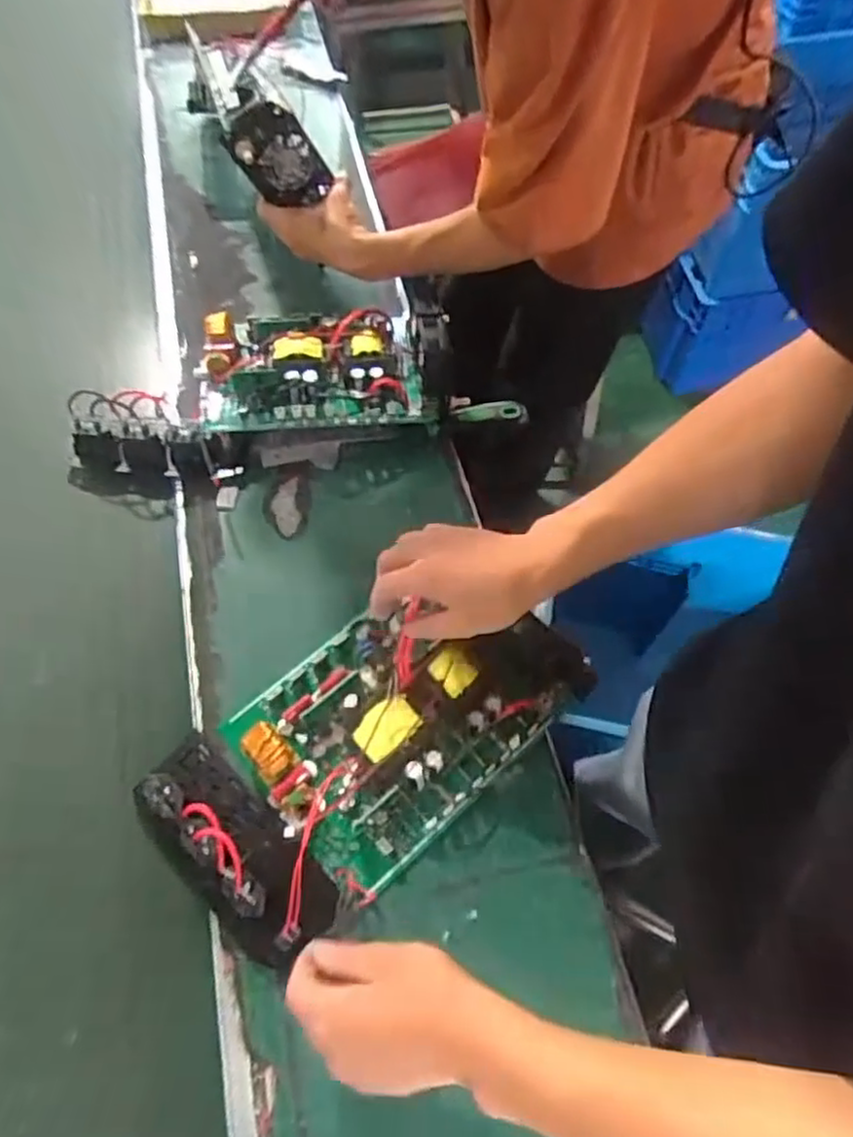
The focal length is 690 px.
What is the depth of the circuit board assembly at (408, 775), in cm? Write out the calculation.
Opposite edges: (293, 834), (531, 615)
Real size: about 27.1 cm
Size in pixels = sqrt((531 - 293)^2 + (834 - 615)^2) = 323 px
Distance from the camera = focal length * real size / size in pixels = 690 * 27.1 / 323 = 57.9 cm
